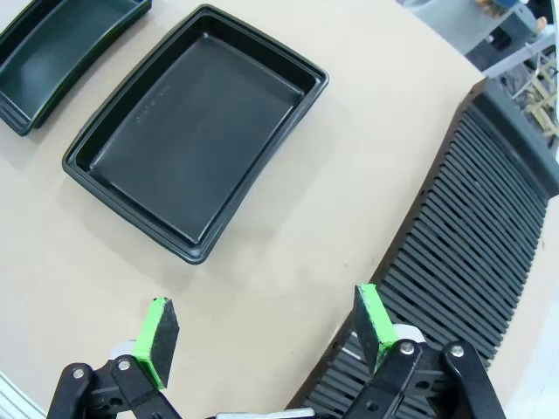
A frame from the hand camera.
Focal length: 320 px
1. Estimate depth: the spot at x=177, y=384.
Depth: 0.223 metres.
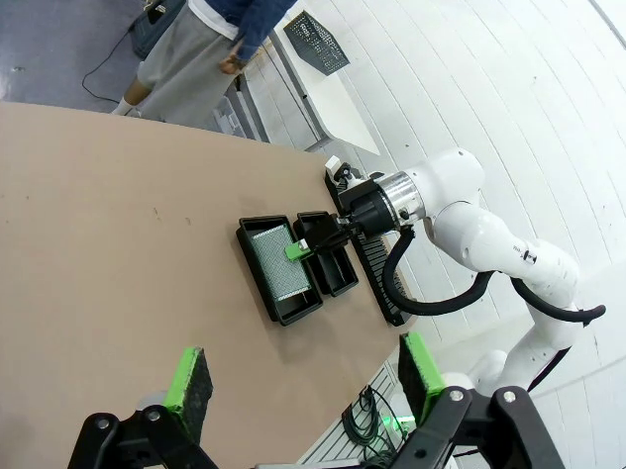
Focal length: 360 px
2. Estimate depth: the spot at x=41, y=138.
Depth: 0.347 metres.
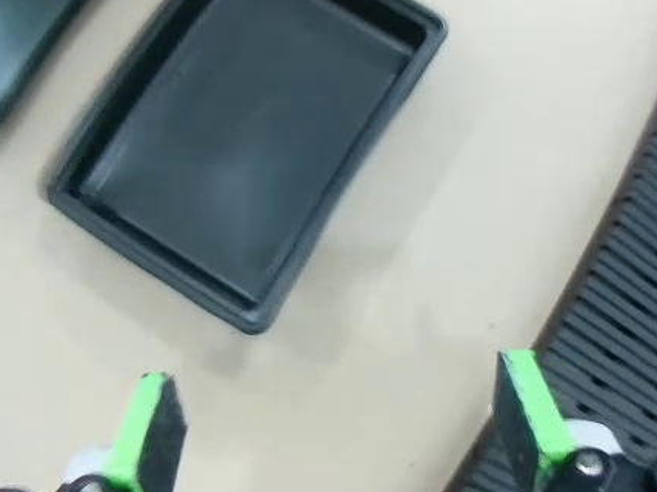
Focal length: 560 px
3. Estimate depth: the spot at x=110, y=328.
Depth: 0.283 metres.
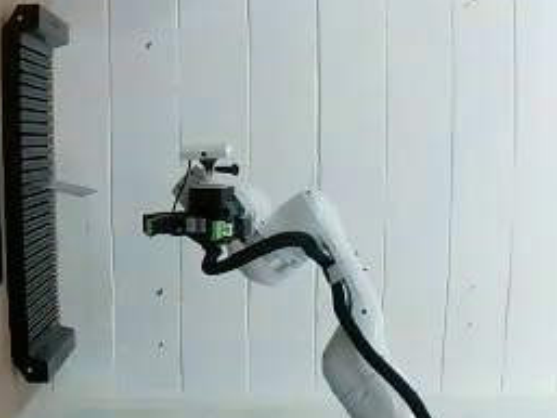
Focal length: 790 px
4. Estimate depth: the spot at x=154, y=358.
Depth: 2.128 metres.
